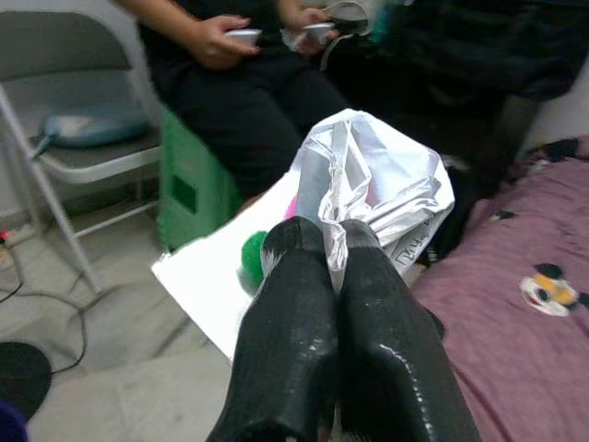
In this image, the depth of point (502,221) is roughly 793 millimeters.
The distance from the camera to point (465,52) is 905 millimeters.
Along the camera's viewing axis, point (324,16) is 884 millimeters out.
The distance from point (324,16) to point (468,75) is 378 millimeters.
